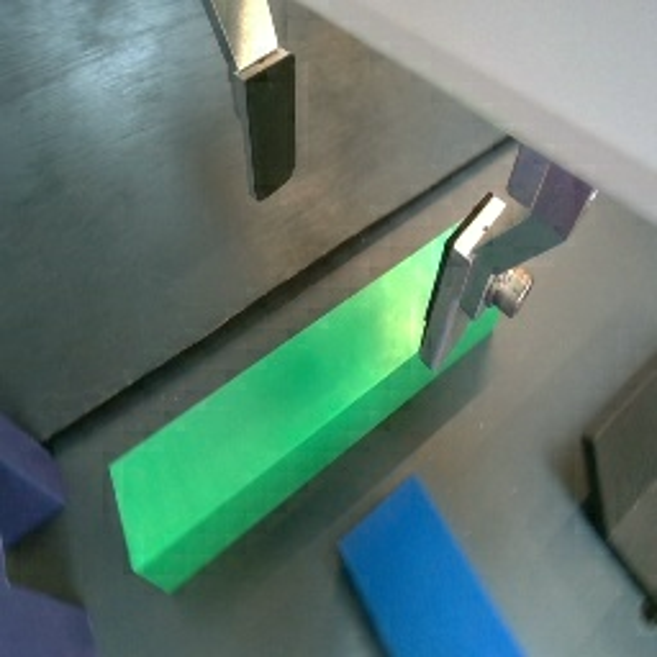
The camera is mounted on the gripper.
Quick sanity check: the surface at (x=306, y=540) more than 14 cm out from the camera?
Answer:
Yes.
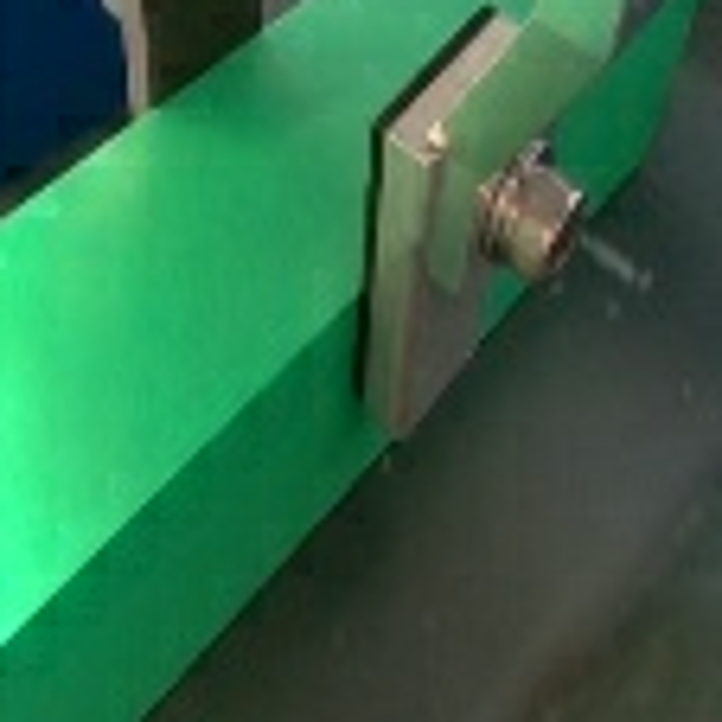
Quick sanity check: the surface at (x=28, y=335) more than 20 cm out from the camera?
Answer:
No.
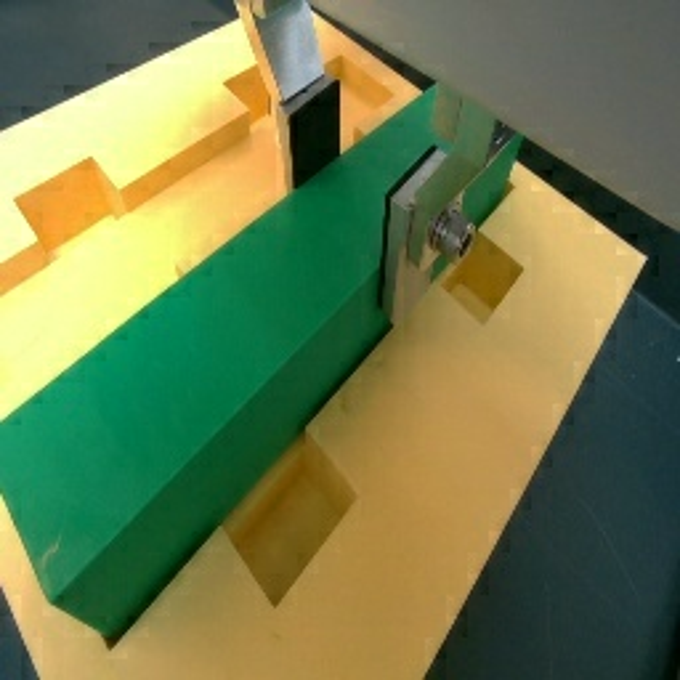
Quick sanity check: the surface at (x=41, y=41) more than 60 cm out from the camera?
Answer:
No.
